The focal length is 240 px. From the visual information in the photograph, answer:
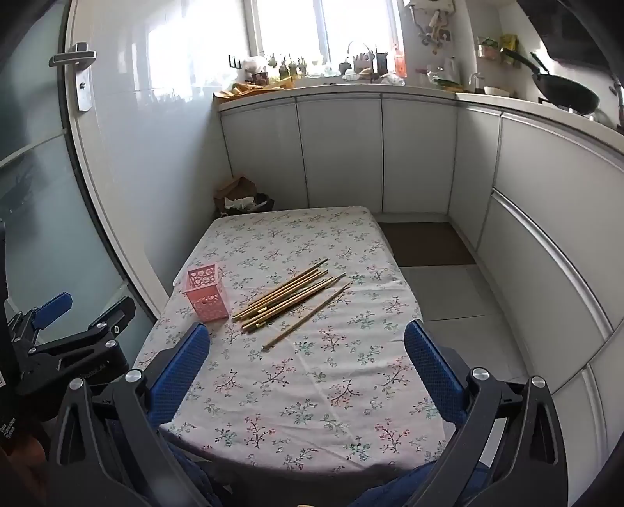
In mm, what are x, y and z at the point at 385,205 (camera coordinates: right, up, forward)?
(422, 286, 1230)

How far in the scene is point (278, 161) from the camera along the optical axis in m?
1.15

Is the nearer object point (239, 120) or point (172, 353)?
point (172, 353)

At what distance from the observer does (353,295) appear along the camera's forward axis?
0.51 meters

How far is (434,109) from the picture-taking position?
873 mm

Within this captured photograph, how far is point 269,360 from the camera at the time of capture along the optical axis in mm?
405

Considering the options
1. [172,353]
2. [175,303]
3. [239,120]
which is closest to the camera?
[172,353]

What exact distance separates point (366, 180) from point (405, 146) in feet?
0.89

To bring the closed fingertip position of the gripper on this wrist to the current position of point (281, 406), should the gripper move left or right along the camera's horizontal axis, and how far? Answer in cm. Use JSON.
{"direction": "left", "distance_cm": 4.2}

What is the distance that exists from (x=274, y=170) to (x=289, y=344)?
97.7 cm

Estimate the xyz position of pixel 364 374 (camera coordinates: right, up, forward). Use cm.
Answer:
(9.5, -19.1, 35.9)

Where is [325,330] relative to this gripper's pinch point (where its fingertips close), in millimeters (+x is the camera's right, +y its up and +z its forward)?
(33, -101, 318)

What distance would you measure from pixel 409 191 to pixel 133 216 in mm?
1228

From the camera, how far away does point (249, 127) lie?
1.04m

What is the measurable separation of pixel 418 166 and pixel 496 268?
2.079 feet

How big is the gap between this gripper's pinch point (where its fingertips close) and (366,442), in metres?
0.28

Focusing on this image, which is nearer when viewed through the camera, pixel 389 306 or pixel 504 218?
pixel 389 306

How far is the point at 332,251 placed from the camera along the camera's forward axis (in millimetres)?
647

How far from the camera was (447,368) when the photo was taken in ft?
0.25

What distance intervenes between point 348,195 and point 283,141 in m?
0.44

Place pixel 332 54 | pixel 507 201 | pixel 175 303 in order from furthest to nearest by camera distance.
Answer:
pixel 332 54 → pixel 507 201 → pixel 175 303

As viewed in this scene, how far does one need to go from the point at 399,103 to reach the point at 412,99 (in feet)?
0.22

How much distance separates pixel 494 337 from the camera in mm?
651

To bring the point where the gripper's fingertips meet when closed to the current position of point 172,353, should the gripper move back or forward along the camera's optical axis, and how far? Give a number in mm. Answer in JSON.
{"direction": "back", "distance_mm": 43}

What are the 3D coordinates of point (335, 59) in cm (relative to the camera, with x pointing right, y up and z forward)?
(19.3, 138.1, 122.9)

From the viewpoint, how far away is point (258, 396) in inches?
13.57

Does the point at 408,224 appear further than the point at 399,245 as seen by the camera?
Yes
